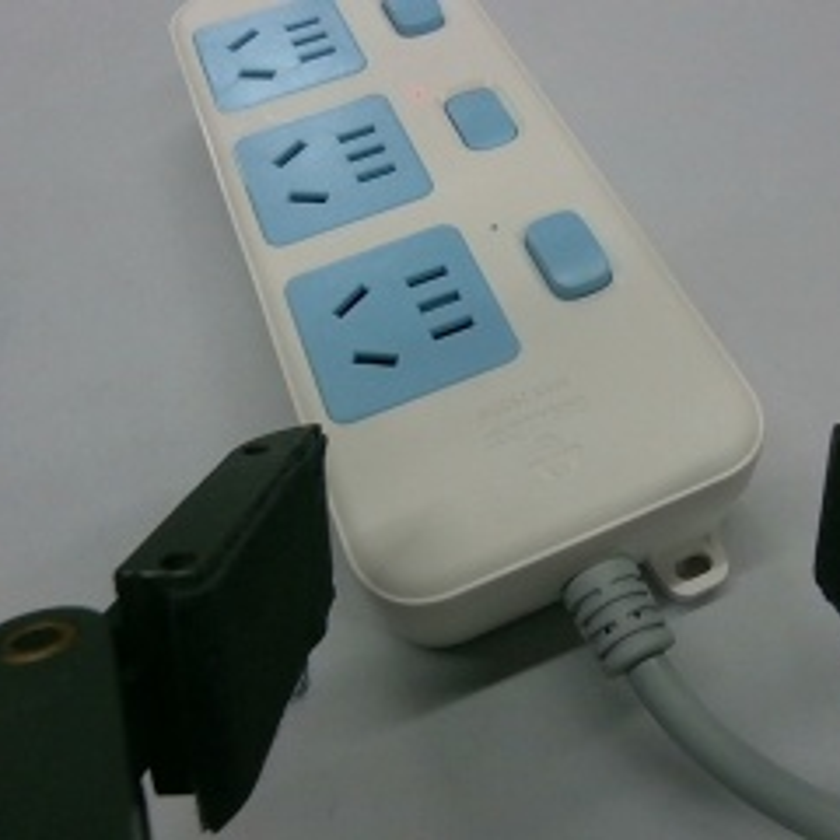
> Rejecting the object shown higher in the frame, which of the blue switch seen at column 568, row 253 or the white power strip would be chosen?
The white power strip
> If the items were listed from top to bottom as they appear in the image, would the blue switch come before the white power strip?
Yes
> Would you need to subtract from the blue switch's x-coordinate to reach the centre's x?
Yes
> From the camera's own point of view, is the blue switch toward its right or left?
Right
